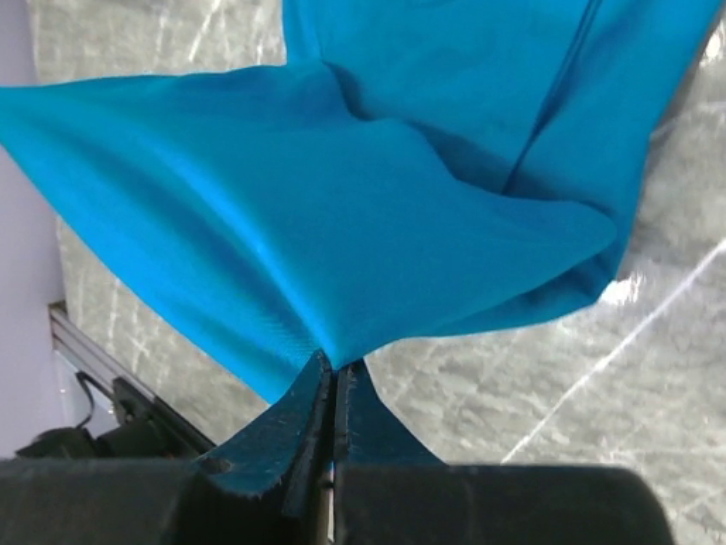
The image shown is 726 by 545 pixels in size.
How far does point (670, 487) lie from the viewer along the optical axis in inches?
10.54

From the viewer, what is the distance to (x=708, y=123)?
225 mm

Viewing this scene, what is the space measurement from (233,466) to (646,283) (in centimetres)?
23.7

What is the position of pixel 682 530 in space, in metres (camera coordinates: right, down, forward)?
(0.158, 0.127, 0.268)

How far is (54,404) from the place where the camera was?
2.768ft

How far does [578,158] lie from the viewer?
24.9cm

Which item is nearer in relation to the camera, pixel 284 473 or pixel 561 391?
pixel 284 473

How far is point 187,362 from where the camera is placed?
0.56m

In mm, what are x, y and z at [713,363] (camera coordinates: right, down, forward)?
(155, 40, 243)

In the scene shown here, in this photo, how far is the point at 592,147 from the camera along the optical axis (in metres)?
0.24

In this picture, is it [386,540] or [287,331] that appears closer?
[386,540]

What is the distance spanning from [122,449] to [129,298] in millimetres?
163

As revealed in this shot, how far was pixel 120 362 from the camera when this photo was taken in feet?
2.21

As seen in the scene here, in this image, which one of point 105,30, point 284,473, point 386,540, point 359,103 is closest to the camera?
point 386,540

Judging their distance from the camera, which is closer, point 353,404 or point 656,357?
point 353,404

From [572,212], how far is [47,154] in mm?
207

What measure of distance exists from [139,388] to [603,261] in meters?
0.57

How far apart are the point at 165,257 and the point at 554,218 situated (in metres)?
0.16

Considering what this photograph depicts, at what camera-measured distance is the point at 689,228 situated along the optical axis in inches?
9.38

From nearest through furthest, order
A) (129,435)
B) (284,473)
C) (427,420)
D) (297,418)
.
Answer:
(284,473)
(297,418)
(427,420)
(129,435)

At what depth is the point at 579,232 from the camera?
0.23m

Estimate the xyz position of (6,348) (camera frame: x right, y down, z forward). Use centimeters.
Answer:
(-49.7, 10.5, 75.9)

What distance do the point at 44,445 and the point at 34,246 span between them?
1.049ft
